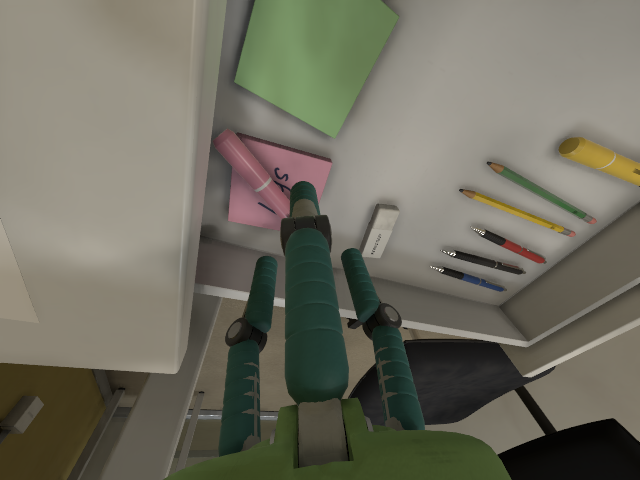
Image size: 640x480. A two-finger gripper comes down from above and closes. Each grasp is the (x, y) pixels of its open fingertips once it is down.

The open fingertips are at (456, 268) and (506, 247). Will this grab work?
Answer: No

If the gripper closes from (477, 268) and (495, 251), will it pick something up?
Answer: Yes

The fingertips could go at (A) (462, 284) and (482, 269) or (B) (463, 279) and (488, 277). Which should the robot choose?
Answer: A

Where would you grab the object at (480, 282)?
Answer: [[461, 284], [479, 268]]

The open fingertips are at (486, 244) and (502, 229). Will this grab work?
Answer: Yes

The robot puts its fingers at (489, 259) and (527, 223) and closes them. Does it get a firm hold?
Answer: No

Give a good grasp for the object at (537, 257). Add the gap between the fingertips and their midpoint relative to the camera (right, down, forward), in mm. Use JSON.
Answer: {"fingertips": [[498, 254], [521, 234]], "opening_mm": 32, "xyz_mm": [225, 5, 268]}

